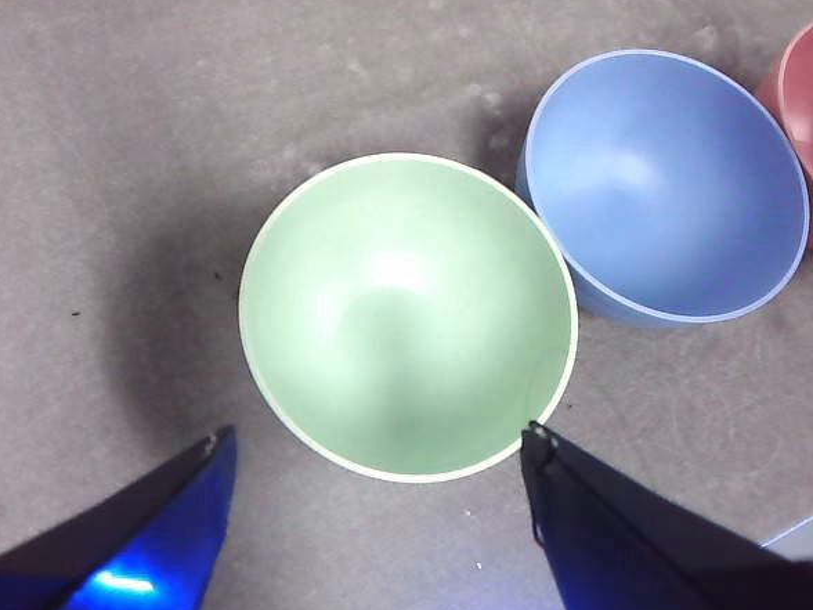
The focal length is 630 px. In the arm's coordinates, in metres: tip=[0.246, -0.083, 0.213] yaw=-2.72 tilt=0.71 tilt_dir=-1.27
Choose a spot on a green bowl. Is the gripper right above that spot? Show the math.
Green bowl: at (408, 303)
Spot straight below the gripper: (342, 516)
Offset right in the picture ~ 0.035 m
Offset up in the picture ~ 0.112 m
Picture right, in the arm's axes = (cos(yaw), sin(yaw)) = (cos(-2.72), sin(-2.72)) = (-0.912, -0.409)
Picture up, in the arm's axes = (-sin(yaw), cos(yaw)) = (0.409, -0.912)
Move = offset right * picture right + offset up * picture up = 0.035 * (-0.912, -0.409) + 0.112 * (0.409, -0.912) = (0.014, -0.116) m
New position = tip + move = (0.246, -0.083) + (0.014, -0.116) = (0.260, -0.199) m
Distance to move = sqrt(0.014**2 + (-0.116)**2) = 0.117 m
Lined up (within 0.02 m)? 0.117 >= 0.02, so no
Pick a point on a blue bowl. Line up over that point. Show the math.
Blue bowl: at (664, 181)
Spot straight below the gripper: (342, 516)
Offset right in the picture ~ 0.188 m
Offset up in the picture ~ 0.191 m
Picture right, in the arm's axes = (cos(yaw), sin(yaw)) = (cos(-2.72), sin(-2.72)) = (-0.912, -0.409)
Picture up, in the arm's axes = (-sin(yaw), cos(yaw)) = (0.409, -0.912)
Move = offset right * picture right + offset up * picture up = 0.188 * (-0.912, -0.409) + 0.191 * (0.409, -0.912) = (-0.093, -0.251) m
New position = tip + move = (0.246, -0.083) + (-0.093, -0.251) = (0.153, -0.334) m
Distance to move = sqrt((-0.093)**2 + (-0.251)**2) = 0.268 m
Lined up already (within 0.02 m)? 0.268 >= 0.02, so no
